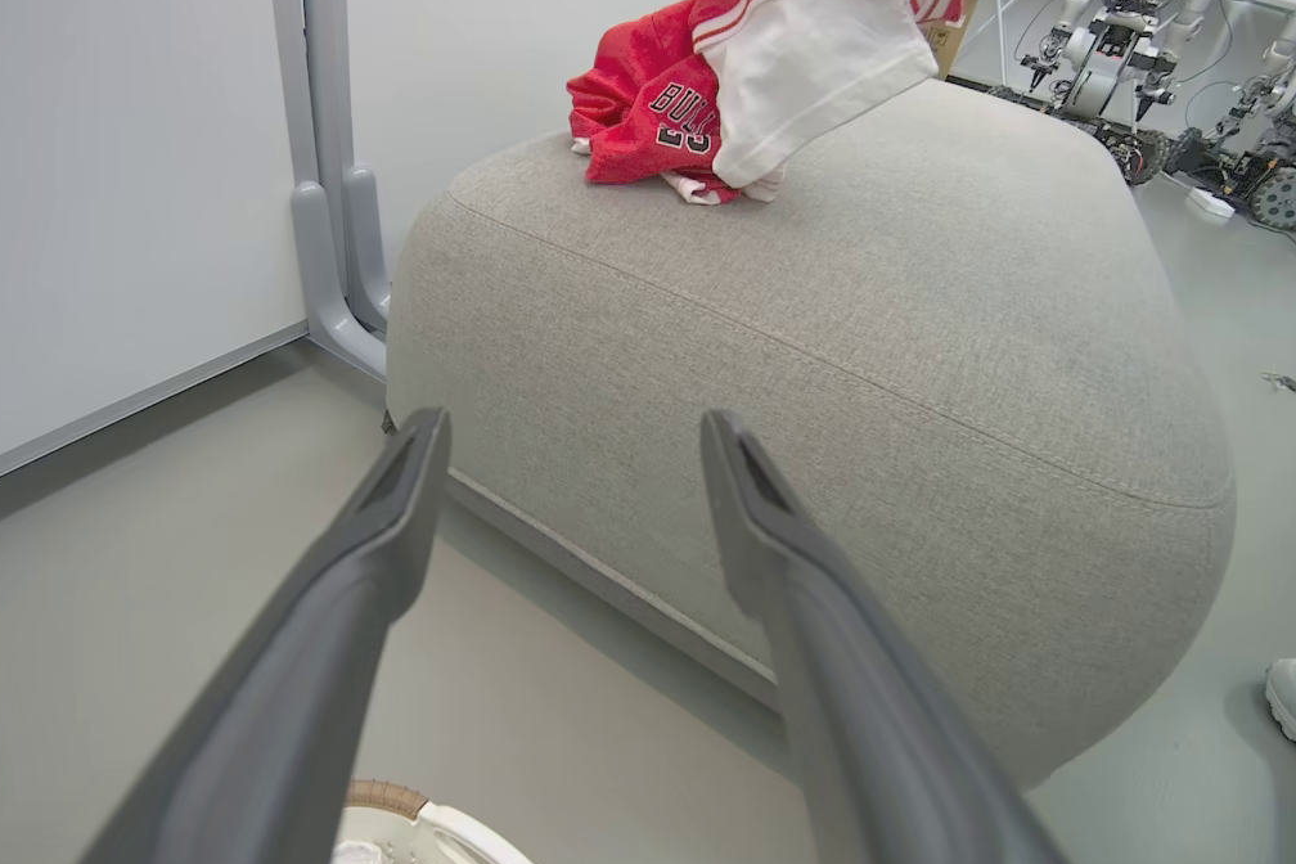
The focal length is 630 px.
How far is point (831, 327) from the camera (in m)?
0.35
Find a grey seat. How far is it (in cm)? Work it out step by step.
Pixel: (827, 337)
Edges: (403, 244), (1236, 515)
Span in pixels = √((1236 - 403)² + (515 - 244)²) = 876 px
Real span ≈ 51.8 cm
Depth = focal length · real span / span in pixels = 630 · 51.8 / 876 = 37.3 cm
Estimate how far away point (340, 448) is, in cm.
67.7
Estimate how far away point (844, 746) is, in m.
0.06
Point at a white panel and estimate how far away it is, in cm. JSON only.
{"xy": [827, 43], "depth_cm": 33.2}
